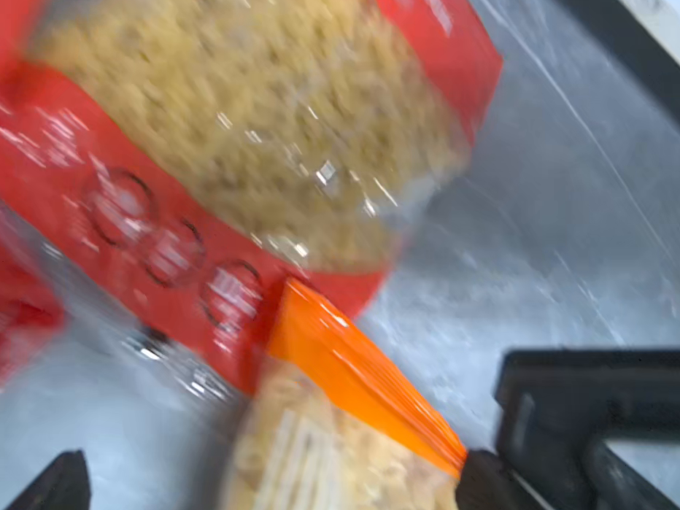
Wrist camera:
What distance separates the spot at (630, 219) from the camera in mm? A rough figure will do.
Roughly 365 mm.
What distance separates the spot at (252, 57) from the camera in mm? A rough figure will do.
Roughly 168 mm.
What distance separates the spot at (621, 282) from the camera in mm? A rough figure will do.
Roughly 348 mm.
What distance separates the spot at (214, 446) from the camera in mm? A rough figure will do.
Roughly 187 mm.
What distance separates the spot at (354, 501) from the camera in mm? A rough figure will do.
Roughly 174 mm.
